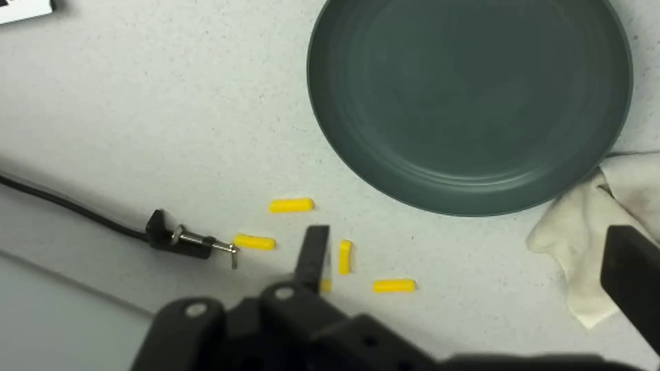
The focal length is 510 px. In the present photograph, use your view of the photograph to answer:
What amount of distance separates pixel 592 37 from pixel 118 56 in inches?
17.39

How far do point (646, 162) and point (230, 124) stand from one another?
0.392 meters

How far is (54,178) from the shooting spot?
70.2cm

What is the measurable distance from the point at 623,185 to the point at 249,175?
1.242ft

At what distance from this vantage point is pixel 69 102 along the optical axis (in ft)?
1.954

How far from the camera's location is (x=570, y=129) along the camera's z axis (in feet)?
1.331

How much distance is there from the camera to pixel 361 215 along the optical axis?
0.564 metres

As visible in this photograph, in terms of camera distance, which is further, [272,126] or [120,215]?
[120,215]

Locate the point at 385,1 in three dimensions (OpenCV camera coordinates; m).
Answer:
(0.044, -0.145, 0.393)

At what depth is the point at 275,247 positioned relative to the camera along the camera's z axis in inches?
25.53

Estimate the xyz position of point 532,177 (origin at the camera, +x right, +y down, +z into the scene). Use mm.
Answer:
(181, -7, 441)

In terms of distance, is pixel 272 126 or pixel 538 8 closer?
pixel 538 8

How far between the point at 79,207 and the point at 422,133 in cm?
48.8

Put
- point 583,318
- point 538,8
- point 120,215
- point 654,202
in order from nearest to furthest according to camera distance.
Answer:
point 538,8 < point 654,202 < point 583,318 < point 120,215

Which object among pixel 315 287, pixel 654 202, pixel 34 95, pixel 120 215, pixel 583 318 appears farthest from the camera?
pixel 120 215

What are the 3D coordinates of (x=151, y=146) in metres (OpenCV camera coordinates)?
(-0.204, -0.046, 0.600)

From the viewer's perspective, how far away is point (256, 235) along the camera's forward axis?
646 mm

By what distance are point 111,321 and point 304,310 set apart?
1.942ft

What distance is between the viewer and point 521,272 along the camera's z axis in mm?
539

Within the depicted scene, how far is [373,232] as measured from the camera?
575mm

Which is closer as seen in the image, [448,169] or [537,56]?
[537,56]

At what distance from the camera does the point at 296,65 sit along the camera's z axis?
46.6cm
